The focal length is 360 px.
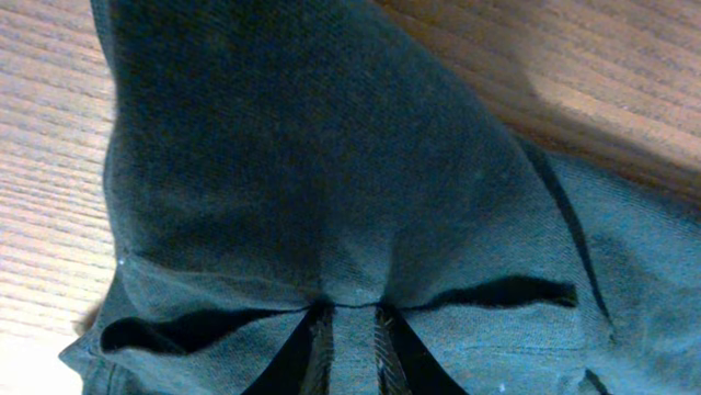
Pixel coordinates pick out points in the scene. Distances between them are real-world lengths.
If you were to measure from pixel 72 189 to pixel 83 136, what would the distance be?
0.061 feet

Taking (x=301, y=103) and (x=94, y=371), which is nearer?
(x=301, y=103)

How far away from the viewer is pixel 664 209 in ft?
0.296

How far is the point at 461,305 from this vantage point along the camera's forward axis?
0.314 ft

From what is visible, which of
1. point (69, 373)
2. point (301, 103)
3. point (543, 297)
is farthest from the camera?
point (69, 373)

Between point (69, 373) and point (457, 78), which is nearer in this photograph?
point (457, 78)

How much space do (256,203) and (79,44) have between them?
0.052m

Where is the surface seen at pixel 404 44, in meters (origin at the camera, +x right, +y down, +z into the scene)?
(0.010, -0.031, 0.071)

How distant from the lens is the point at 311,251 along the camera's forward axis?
0.088m

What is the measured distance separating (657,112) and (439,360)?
0.290ft

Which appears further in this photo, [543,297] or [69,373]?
[69,373]

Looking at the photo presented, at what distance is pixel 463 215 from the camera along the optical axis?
0.086 m

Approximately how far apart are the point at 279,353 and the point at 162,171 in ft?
0.148

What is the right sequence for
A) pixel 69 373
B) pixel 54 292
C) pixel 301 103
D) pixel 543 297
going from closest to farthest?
pixel 301 103, pixel 543 297, pixel 54 292, pixel 69 373

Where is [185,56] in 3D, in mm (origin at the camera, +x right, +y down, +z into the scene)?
(-32, -27, 68)

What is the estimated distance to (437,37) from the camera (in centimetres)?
7.8

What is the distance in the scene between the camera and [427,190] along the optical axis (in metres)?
0.083

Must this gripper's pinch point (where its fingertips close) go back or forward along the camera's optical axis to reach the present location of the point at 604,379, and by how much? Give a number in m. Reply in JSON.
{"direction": "forward", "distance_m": 0.029}

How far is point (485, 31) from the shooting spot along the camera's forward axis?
77mm

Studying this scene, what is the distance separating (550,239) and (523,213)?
1.1 cm

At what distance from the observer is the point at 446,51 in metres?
0.080

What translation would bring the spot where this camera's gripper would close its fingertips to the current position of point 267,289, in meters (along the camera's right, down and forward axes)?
(-0.021, -0.010, -0.004)

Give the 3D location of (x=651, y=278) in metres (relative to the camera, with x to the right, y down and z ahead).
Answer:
(0.086, 0.023, 0.102)

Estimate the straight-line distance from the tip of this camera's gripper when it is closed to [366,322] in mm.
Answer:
7

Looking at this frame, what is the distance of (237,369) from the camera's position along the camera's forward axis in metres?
0.101

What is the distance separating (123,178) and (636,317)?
5.71 inches

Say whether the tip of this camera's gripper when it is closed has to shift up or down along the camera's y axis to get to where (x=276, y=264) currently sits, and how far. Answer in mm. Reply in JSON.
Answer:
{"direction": "up", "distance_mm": 17}
